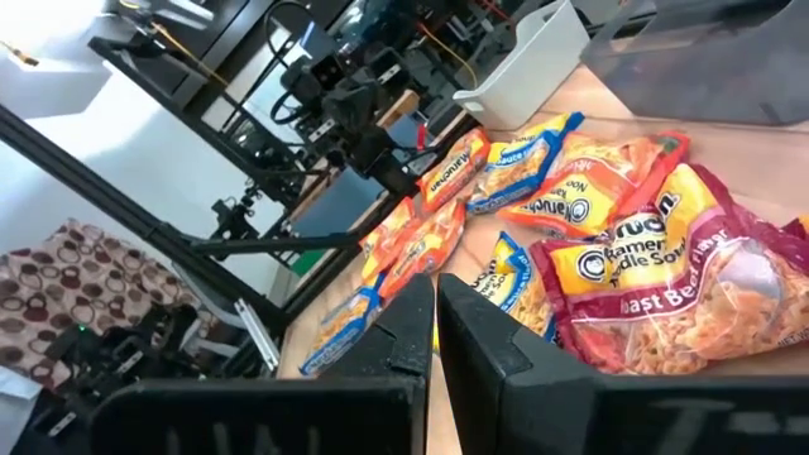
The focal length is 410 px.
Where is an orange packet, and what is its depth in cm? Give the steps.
Pixel: (445, 181)
Edges: (423, 201), (486, 137)
Apparent size = sqrt((486 - 423)^2 + (201 - 137)^2) = 90 px
Real size ≈ 13.2 cm
Depth = focal length * real size / apparent size = 410 * 13.2 / 90 = 60.1 cm
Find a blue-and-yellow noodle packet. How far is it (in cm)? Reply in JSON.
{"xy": [521, 158], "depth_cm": 46.2}
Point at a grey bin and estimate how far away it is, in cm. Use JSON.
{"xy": [712, 67], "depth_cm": 28.0}
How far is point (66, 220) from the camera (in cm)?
263.5
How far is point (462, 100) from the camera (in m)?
0.653
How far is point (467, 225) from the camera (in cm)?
52.3
